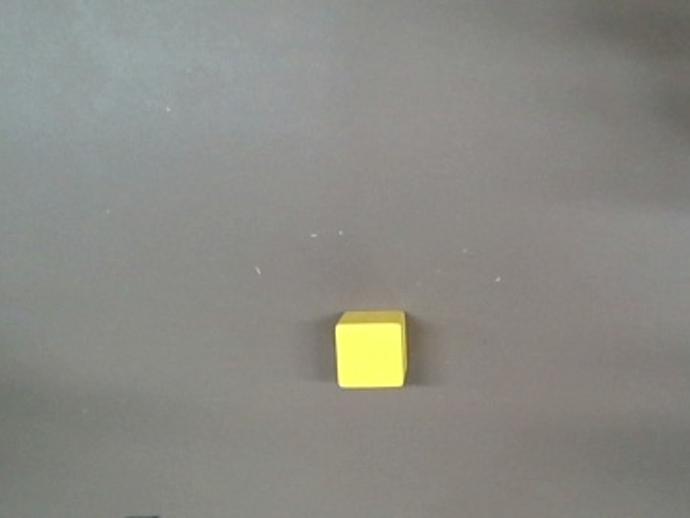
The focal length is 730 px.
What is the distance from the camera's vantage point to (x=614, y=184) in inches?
21.70

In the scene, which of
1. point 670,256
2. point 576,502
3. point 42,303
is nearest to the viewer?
point 670,256

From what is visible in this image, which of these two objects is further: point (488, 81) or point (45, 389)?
point (45, 389)

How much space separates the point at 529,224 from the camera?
56.5 centimetres

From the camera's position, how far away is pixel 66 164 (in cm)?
60.9

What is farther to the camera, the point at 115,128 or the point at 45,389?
the point at 45,389

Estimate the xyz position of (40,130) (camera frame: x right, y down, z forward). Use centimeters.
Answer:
(-24.0, -10.2, 60.8)

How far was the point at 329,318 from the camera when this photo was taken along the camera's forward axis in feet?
1.960

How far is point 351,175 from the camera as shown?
1.900 ft

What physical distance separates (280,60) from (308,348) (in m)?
0.229

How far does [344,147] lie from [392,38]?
3.59 inches

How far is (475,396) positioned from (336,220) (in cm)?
18.4

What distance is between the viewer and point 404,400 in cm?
59.8

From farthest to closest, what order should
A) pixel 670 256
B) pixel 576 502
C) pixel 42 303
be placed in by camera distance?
1. pixel 42 303
2. pixel 576 502
3. pixel 670 256

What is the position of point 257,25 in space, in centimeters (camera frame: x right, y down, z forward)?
(-6.5, -17.9, 57.3)

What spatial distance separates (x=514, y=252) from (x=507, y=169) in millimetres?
66

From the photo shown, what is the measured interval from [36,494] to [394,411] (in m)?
0.321

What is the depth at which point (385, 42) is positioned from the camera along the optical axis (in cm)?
56.1

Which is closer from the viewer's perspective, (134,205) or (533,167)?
(533,167)

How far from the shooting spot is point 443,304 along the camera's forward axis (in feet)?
1.913

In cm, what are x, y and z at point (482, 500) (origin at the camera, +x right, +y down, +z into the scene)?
(11.7, 20.5, 60.1)

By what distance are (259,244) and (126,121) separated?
0.466 feet

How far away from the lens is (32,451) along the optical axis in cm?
64.9
